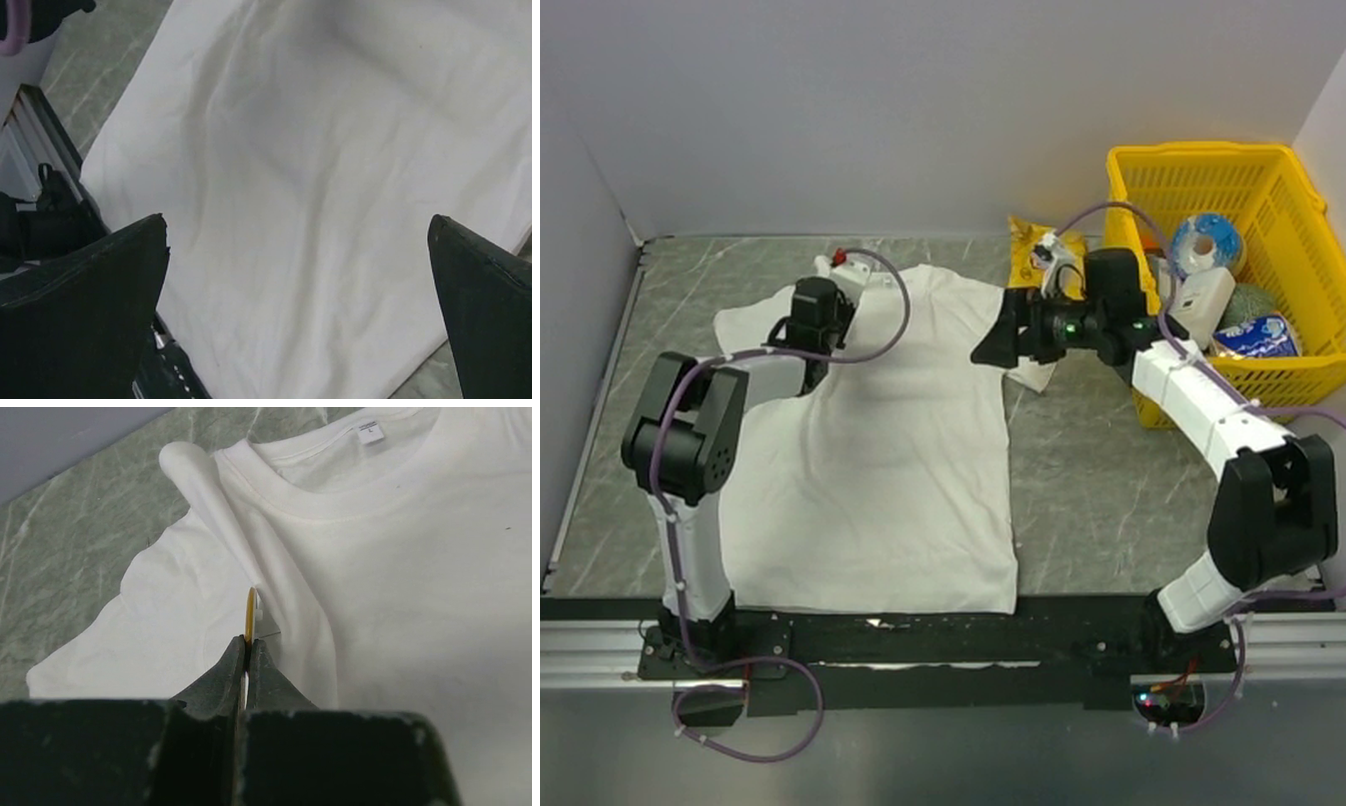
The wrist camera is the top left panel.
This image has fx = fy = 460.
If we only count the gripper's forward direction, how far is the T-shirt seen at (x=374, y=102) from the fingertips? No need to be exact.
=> 19 cm
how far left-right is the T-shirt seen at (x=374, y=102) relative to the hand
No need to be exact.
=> right by 5 cm
